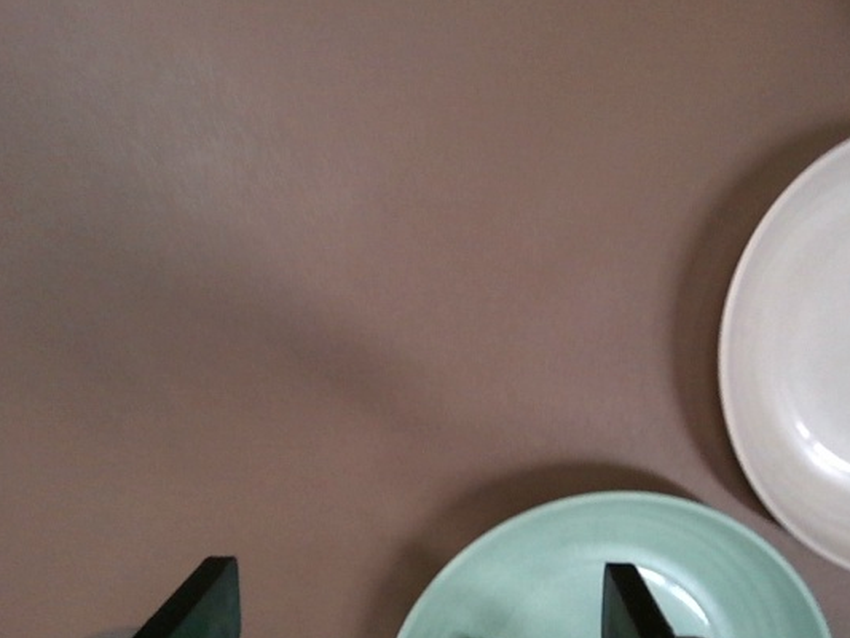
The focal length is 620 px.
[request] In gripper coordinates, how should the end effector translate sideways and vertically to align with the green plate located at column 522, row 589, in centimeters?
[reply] It's 3.7 cm to the right and 4.9 cm down.
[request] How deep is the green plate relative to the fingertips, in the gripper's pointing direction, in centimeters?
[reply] Estimated 10.4 cm.
